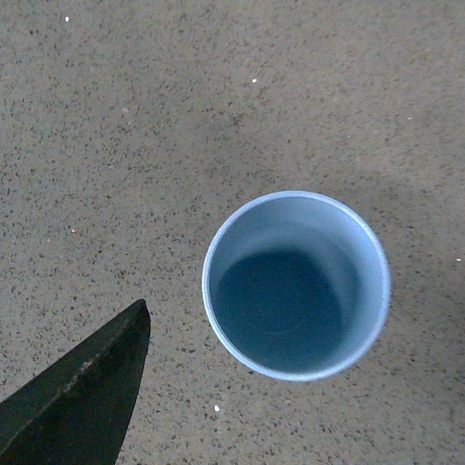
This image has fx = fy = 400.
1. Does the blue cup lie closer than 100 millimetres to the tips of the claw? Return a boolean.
False
